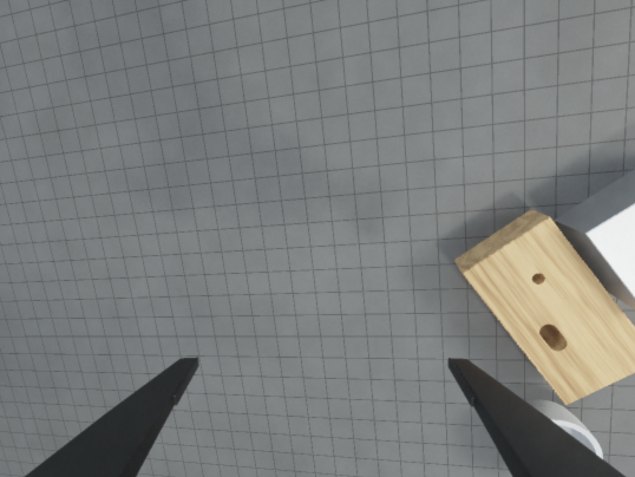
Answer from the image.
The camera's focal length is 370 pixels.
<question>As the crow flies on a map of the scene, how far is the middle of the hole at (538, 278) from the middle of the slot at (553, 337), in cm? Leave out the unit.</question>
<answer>4</answer>
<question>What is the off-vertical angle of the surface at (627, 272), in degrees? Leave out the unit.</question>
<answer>90</answer>
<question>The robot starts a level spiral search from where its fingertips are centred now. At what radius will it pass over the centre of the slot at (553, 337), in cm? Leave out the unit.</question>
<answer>12</answer>
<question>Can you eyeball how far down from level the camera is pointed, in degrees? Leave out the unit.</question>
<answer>73</answer>
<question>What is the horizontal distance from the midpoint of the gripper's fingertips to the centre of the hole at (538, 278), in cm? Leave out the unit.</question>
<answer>11</answer>
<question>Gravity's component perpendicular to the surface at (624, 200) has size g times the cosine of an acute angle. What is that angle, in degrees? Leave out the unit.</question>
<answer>90</answer>
